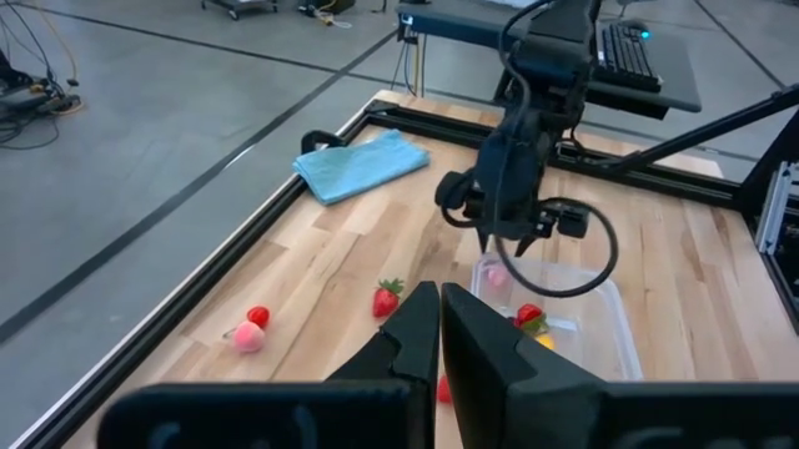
With a horizontal ruler's zero at the left edge of the photo, which has the smaller reading, the strawberry at (387, 294) or the small red round toy fruit at (259, 312)?
the small red round toy fruit

To stack the small red round toy fruit at (259, 312) on top of the strawberry at (387, 294), which way across the picture must the small red round toy fruit at (259, 312) be moved, right or left?
right

